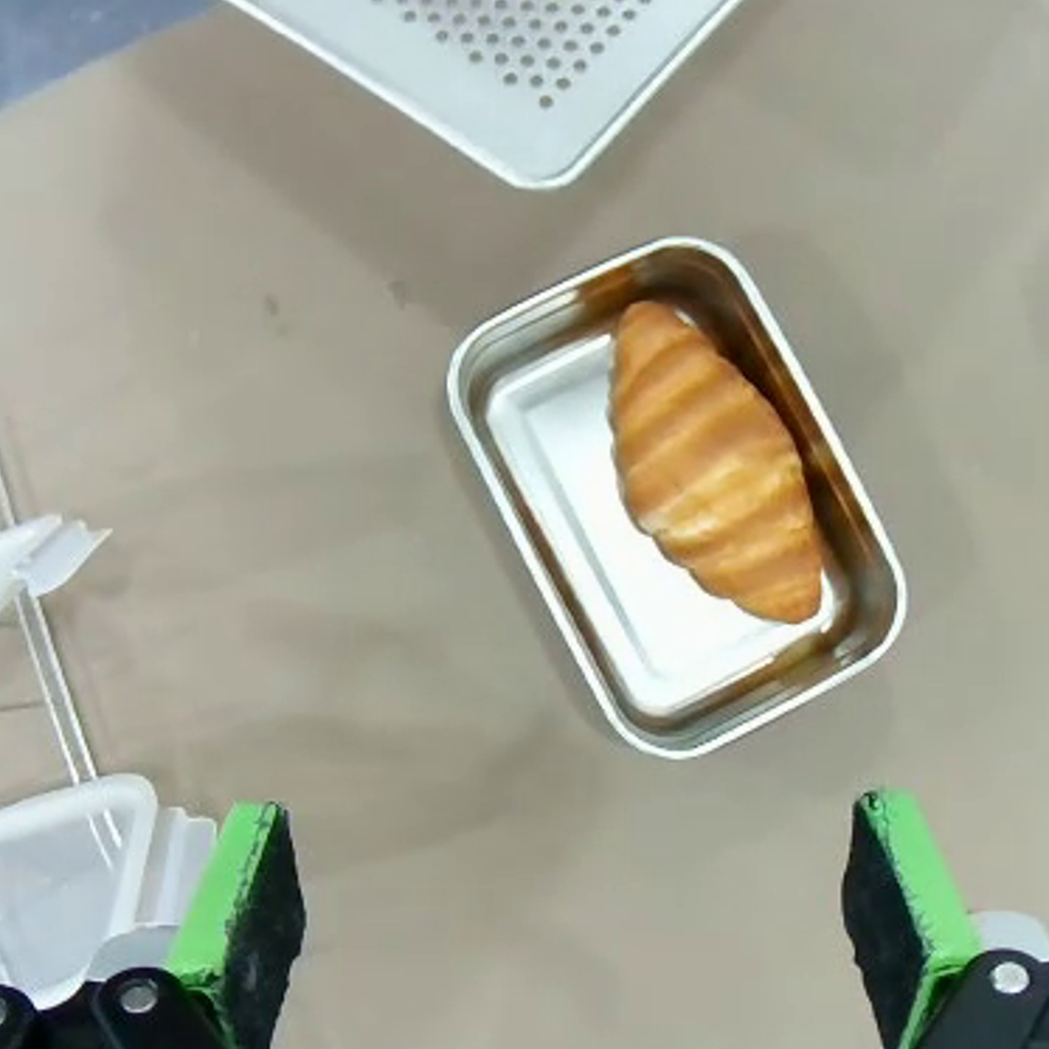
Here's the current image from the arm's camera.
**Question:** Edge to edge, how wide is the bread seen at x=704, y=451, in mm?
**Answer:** Close to 70 mm.

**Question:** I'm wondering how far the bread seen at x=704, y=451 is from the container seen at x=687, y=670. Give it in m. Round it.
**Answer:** Around 0.10 m, point to point.

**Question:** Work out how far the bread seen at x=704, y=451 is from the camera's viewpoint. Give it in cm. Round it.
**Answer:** Around 39 cm.

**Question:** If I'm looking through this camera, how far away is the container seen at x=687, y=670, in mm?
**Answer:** 427 mm.

